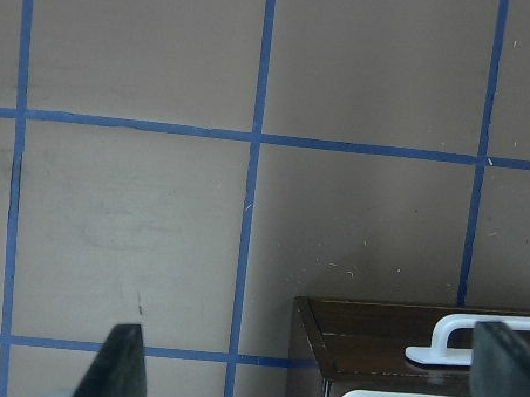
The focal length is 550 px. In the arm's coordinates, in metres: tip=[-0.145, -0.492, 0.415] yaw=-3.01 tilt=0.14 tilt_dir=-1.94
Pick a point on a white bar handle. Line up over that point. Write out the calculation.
White bar handle: at (437, 354)
Where the gripper would land: (262, 202)
Offset right in the image ≈ 0.127 m
Offset up in the image ≈ -0.103 m
Image right, in the arm's axes = (cos(yaw), sin(yaw)) = (cos(-3.01), sin(-3.01)) = (-0.991, -0.131)
Image up, in the arm's axes = (-sin(yaw), cos(yaw)) = (0.131, -0.991)
Move = offset right × image right + offset up × image up = 0.127 × (-0.991, -0.131) + (-0.103) × (0.131, -0.991) = (-0.139, 0.085) m
New position = tip + move = (-0.145, -0.492) + (-0.139, 0.085) = (-0.284, -0.407) m
Distance to move = √((-0.139)² + 0.085²) = 0.163 m
Lined up before moving (within 0.02 m)? 0.163 ≥ 0.02, so no
